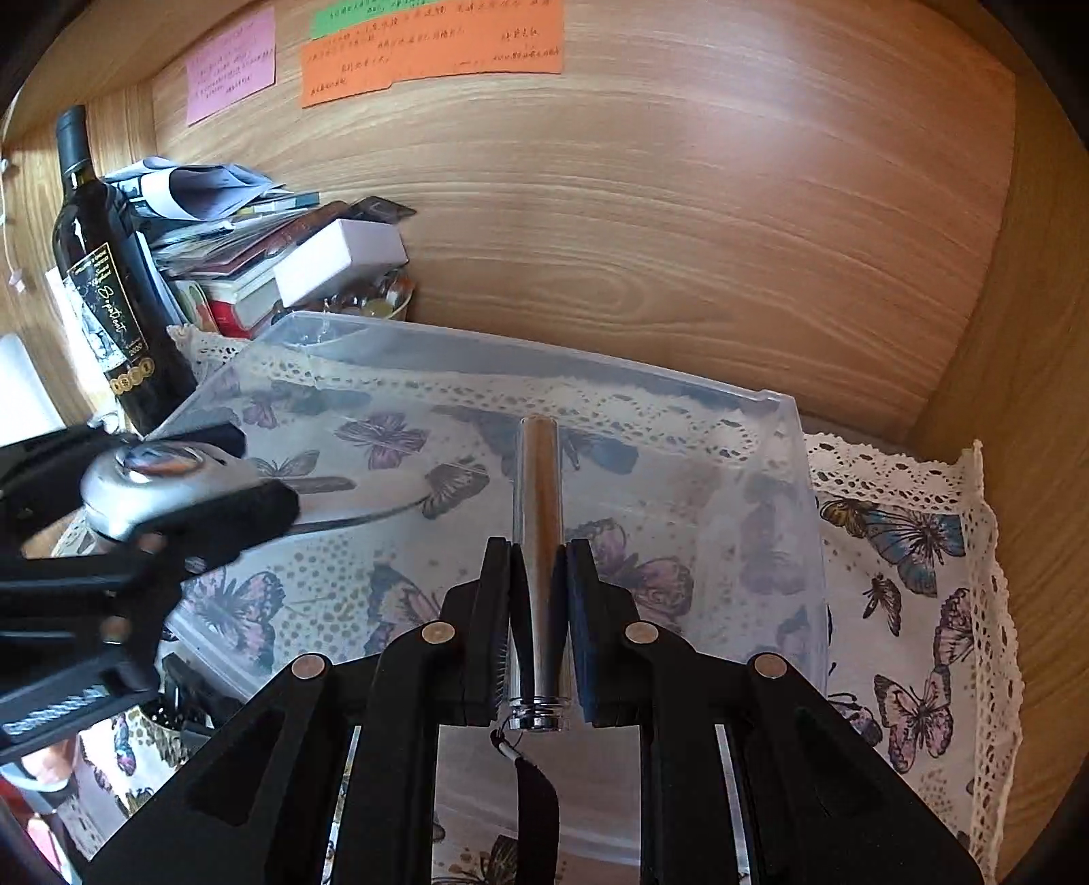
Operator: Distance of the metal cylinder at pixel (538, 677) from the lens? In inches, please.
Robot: 3.7 in
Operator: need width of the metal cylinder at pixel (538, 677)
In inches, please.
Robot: 0.5 in
